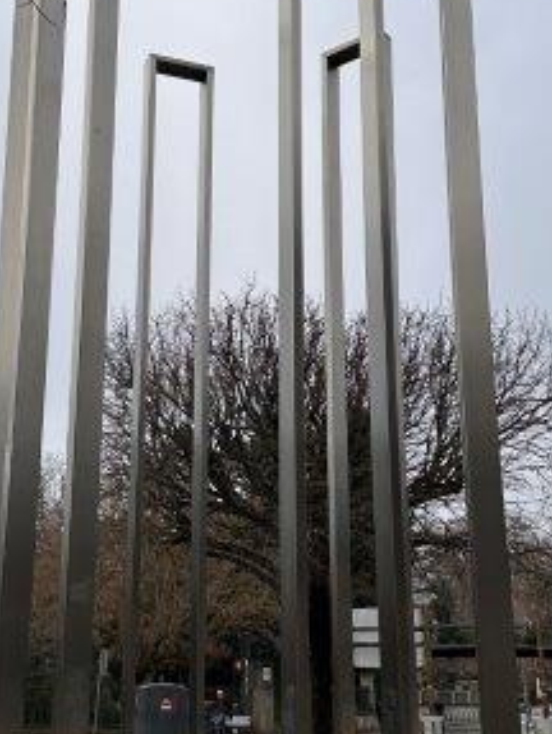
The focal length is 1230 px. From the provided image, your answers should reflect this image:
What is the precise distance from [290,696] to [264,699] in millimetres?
40008

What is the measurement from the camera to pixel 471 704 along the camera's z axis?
75969 mm

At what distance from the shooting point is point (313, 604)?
62.7 ft

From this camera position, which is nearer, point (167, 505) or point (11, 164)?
point (11, 164)

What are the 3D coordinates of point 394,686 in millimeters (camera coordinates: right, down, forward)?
(737, 1994, 7770)

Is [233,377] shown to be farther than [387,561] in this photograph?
Yes

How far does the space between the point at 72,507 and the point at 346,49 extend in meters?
6.05

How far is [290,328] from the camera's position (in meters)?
7.74

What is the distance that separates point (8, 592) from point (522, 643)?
190 ft

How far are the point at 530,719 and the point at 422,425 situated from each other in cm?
3888

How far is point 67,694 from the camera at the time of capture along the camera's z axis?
7060mm

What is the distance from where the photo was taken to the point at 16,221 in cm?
954

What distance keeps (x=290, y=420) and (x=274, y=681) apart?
4572 cm

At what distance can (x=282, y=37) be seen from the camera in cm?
852

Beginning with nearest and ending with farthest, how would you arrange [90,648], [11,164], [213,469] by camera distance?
[90,648], [11,164], [213,469]

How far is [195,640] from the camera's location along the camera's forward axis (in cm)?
1135

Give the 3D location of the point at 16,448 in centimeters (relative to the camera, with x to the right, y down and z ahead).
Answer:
(-163, 51, 767)

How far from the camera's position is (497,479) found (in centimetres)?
845

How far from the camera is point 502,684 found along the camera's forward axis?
828cm

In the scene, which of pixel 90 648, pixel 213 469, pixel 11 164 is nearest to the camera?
pixel 90 648

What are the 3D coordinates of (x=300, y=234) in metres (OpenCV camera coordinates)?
(0.15, -0.86, 7.98)

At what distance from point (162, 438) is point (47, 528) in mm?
25737
